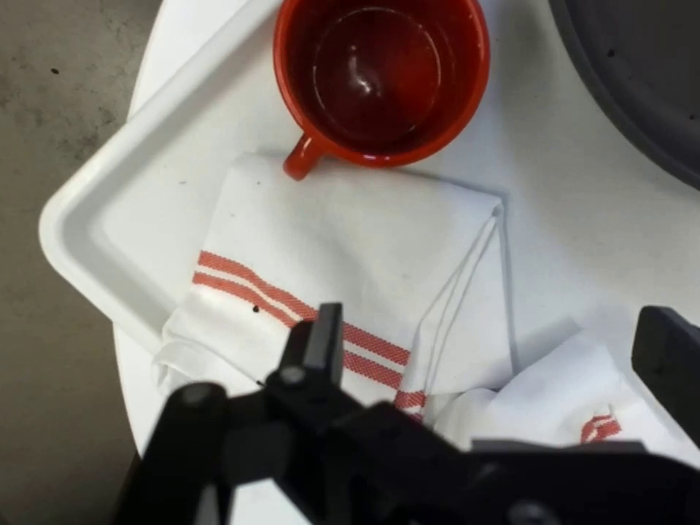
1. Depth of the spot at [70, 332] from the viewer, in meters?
1.182 m, roughly.
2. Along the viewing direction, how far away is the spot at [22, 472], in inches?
The camera is 50.8 in from the spot at [22, 472].
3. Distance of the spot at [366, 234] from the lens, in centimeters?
32.7 cm.
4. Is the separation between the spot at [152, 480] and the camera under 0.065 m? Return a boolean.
false
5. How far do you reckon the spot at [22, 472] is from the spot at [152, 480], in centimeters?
They're about 147.1 cm apart.
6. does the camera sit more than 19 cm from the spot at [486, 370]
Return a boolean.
true
